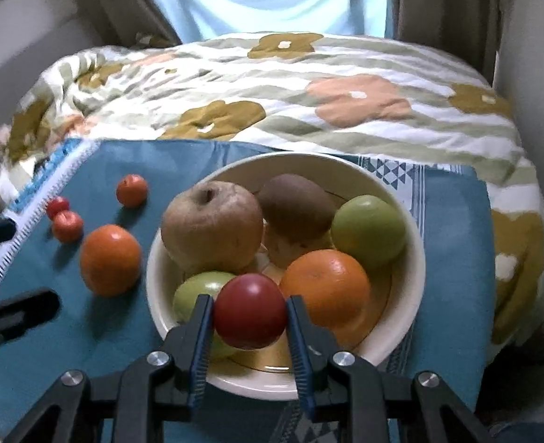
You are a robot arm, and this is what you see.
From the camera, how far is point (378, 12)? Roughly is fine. 106 cm
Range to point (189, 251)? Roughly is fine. 18 cm
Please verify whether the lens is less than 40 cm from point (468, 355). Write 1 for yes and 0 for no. 1
